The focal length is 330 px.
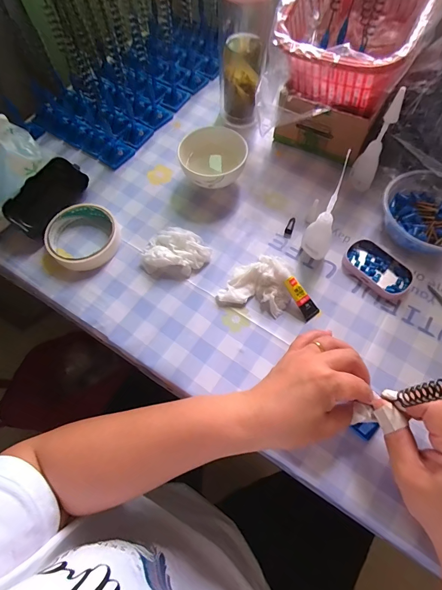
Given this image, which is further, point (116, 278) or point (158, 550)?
point (116, 278)

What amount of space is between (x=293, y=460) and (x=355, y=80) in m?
0.410

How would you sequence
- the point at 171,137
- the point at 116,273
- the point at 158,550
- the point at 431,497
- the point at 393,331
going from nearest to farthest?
1. the point at 431,497
2. the point at 158,550
3. the point at 393,331
4. the point at 116,273
5. the point at 171,137

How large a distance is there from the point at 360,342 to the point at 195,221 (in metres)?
0.249

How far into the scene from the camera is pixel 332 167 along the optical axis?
0.463 meters

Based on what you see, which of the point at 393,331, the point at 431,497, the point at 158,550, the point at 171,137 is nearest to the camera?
the point at 431,497

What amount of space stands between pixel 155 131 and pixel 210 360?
36.0cm

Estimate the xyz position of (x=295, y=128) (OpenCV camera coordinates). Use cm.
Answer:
(10.3, -23.3, 45.9)

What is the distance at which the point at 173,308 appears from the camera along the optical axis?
37.5cm

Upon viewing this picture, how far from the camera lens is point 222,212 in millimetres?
433

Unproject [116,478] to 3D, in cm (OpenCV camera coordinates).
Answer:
(-8.8, 15.4, 27.6)

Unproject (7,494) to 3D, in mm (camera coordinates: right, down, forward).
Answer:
(-164, 153, 253)

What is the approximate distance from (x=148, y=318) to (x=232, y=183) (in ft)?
0.697

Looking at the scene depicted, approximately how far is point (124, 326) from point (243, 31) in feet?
1.262

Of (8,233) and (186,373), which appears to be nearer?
(186,373)

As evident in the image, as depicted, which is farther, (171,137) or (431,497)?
(171,137)

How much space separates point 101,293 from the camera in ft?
1.264

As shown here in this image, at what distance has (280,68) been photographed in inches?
16.78

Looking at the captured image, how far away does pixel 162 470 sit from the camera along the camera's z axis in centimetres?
28.6

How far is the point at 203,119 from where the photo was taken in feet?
1.717

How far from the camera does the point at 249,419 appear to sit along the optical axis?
27.7 centimetres

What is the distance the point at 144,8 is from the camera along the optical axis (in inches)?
18.80

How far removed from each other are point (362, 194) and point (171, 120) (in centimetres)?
30.6
